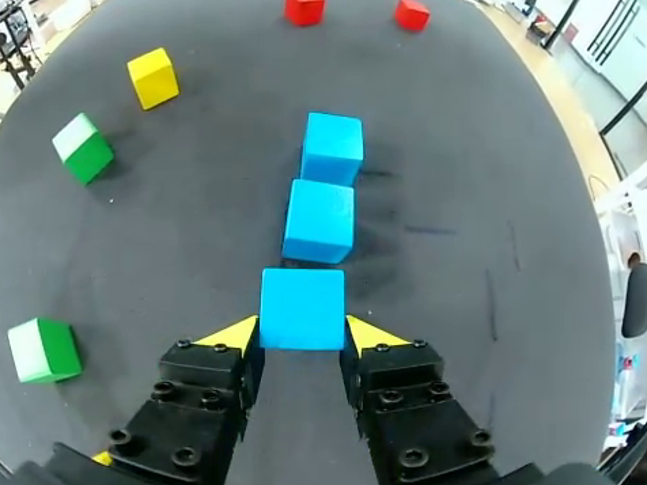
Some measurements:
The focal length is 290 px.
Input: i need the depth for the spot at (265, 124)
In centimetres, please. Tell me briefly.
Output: 17.5cm or so.
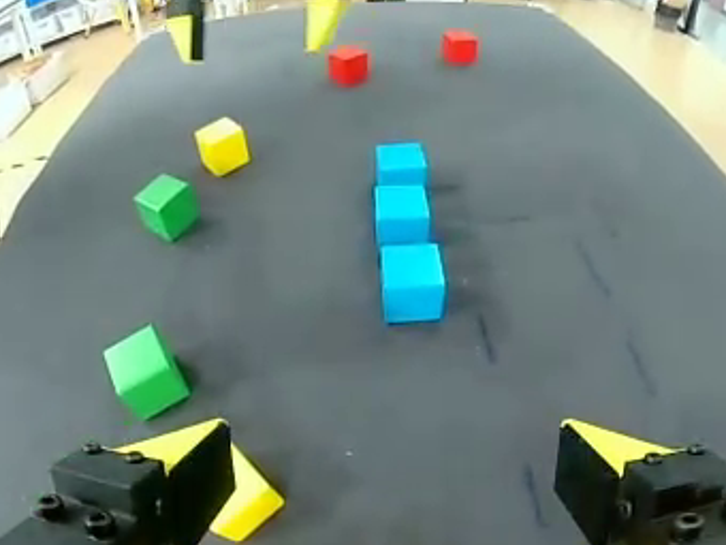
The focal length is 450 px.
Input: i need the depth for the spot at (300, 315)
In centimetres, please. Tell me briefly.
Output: 24.6cm or so.
